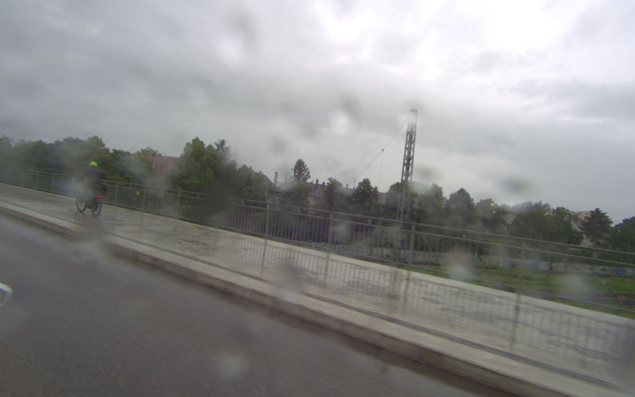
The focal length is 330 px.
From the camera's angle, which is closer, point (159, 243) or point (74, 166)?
point (159, 243)

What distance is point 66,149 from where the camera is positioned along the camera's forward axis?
247 ft

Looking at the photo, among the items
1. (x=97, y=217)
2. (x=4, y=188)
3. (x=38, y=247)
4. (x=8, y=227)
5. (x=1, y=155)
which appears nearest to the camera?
(x=38, y=247)

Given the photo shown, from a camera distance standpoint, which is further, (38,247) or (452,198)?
(452,198)

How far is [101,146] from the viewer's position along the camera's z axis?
231ft

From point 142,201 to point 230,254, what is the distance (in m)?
9.58

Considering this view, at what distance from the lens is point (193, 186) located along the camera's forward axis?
65391 mm

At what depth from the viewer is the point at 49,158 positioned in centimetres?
7164

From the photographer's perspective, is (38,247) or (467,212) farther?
(467,212)

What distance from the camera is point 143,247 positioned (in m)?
7.07

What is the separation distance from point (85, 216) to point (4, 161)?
9677 centimetres

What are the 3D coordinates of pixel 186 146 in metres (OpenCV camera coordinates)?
(-28.26, -12.56, 69.59)

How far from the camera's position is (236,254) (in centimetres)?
762

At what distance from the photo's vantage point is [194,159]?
6793 cm

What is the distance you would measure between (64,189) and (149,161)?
55.0m

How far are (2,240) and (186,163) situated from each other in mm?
64612

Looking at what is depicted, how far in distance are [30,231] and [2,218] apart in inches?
107

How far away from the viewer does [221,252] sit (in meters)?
7.65

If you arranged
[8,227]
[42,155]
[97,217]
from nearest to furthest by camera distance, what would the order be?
[8,227] < [97,217] < [42,155]

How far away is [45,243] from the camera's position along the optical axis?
7.00m

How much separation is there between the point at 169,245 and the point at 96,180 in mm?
5619

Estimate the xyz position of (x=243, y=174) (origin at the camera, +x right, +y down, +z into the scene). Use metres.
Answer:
(-16.85, -7.11, 73.17)

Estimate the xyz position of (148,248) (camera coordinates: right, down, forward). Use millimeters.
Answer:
(-3664, 852, 7037)
